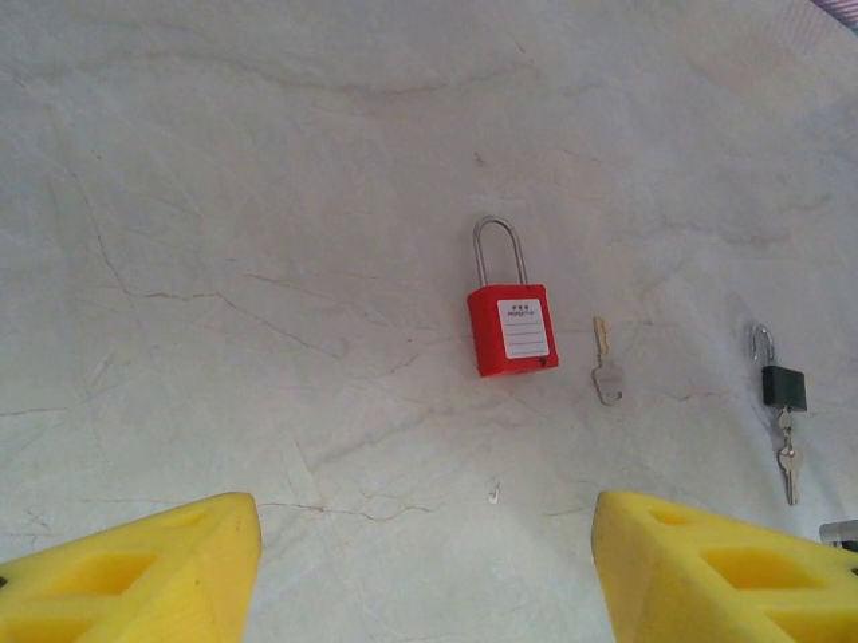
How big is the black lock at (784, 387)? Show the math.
Real size ≈ 2.9 cm
Edges: (784, 369), (784, 409)
Size in pixels = 409 − 369 = 40 px
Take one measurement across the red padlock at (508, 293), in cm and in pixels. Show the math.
Real size ≈ 4.1 cm
Edges: (468, 300), (544, 288)
Size in pixels = √((544 − 468)² + (300 − 288)²) = 77 px
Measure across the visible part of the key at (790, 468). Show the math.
Real size ≈ 4.0 cm
Edges: (790, 446), (790, 505)
Size in pixels = 505 − 446 = 59 px
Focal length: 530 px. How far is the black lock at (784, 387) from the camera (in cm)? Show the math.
Depth = focal length × real size ÷ size in pixels = 530 × 2.9 ÷ 40 = 38.4 cm
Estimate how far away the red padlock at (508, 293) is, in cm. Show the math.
Depth = focal length × real size ÷ size in pixels = 530 × 4.1 ÷ 77 = 28.2 cm
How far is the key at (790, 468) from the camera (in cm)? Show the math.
Depth = focal length × real size ÷ size in pixels = 530 × 4.0 ÷ 59 = 35.9 cm
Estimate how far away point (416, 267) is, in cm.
27.4
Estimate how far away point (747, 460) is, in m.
0.353
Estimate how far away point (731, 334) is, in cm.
37.5
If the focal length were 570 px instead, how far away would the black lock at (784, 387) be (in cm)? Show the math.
Depth = focal length × real size ÷ size in pixels = 570 × 2.9 ÷ 40 = 41.3 cm
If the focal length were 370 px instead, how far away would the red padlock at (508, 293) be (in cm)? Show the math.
Depth = focal length × real size ÷ size in pixels = 370 × 4.1 ÷ 77 = 19.7 cm
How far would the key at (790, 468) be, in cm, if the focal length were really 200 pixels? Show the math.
Depth = focal length × real size ÷ size in pixels = 200 × 4.0 ÷ 59 = 13.6 cm
